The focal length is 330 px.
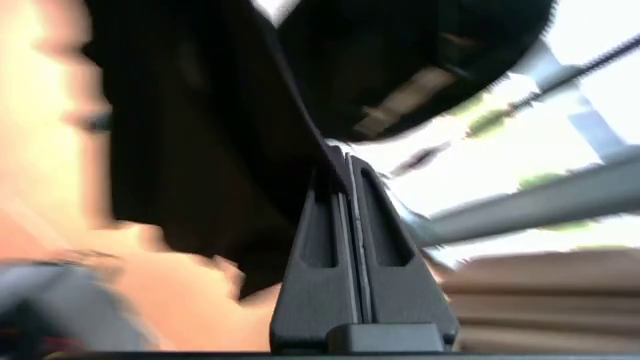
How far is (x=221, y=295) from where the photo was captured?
105.5 cm

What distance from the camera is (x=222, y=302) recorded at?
1052mm
